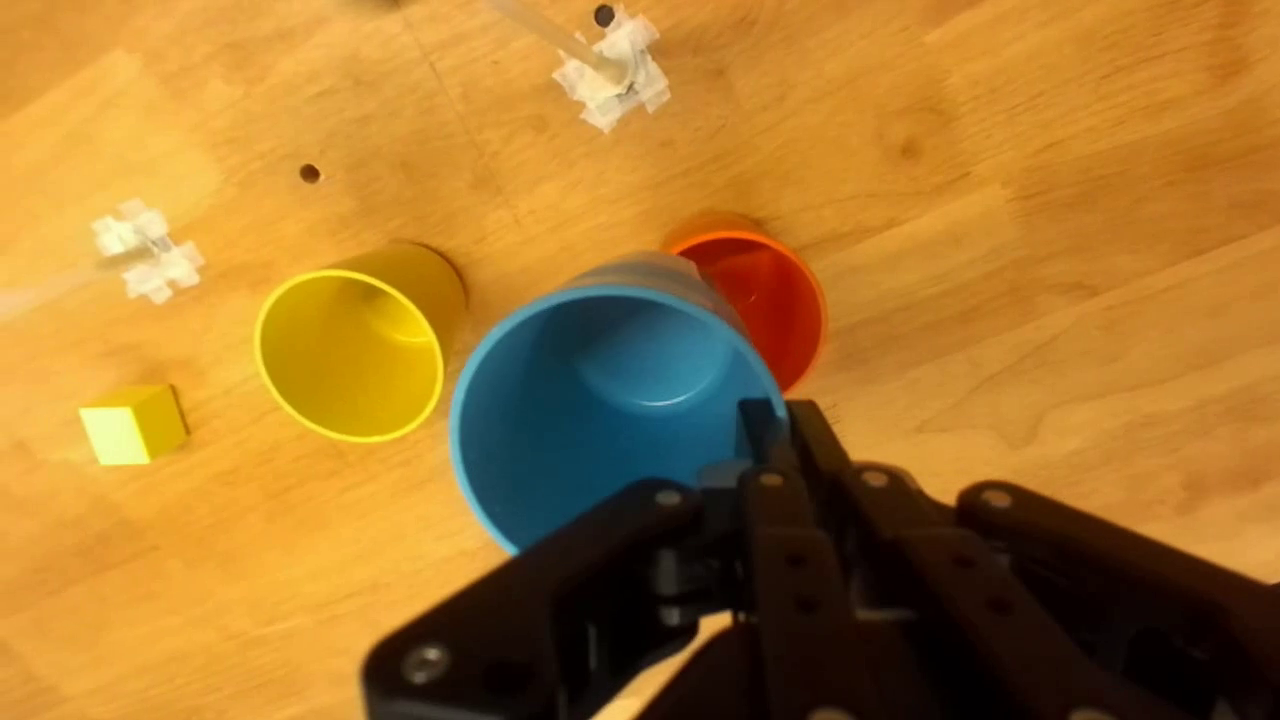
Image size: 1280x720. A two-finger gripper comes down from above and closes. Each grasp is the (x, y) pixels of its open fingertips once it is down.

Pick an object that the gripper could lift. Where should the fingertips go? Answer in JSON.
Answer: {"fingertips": [[78, 398], [203, 412]]}

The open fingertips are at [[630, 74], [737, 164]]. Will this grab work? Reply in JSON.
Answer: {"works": false, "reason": "misses"}

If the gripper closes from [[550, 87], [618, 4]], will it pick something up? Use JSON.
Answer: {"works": true}

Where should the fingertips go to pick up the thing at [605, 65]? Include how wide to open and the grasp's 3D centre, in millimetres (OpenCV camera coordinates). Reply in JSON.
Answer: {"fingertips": [[573, 86], [622, 32]], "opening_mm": 30, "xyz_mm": [-20, -131, 315]}

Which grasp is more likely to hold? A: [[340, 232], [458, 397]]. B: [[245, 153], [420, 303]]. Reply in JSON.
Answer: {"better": "A", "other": "finger_hits_object"}

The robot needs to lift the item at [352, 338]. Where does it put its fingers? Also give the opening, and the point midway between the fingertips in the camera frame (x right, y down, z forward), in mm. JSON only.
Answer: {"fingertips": [[293, 261], [453, 398]], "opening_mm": 90, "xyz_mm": [-119, -14, 327]}

